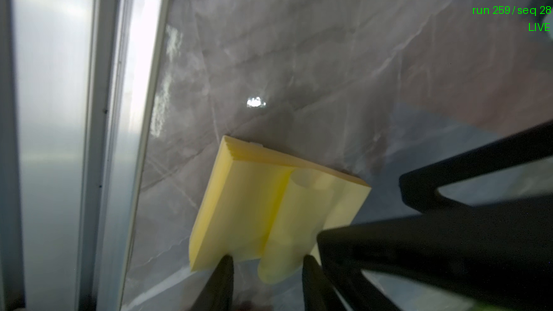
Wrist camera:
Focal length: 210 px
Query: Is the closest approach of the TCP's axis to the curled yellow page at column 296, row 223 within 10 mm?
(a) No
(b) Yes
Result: (a) No
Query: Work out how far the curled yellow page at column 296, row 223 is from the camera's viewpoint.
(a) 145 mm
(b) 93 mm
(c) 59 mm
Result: (b) 93 mm
